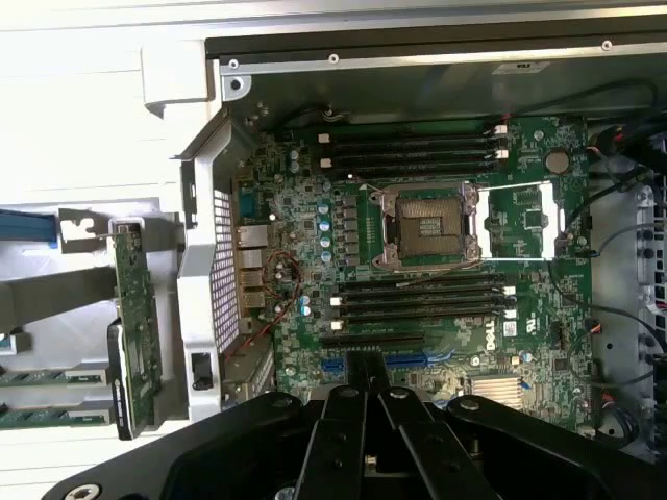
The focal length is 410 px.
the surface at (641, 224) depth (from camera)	36.9 cm
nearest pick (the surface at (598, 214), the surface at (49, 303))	The surface at (49, 303)
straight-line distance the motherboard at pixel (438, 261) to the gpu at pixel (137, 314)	25.0 cm
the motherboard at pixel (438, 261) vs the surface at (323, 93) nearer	The surface at (323, 93)
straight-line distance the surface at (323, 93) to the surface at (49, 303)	24.5 cm
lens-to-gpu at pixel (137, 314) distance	31.8 cm
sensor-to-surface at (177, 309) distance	37.5 cm
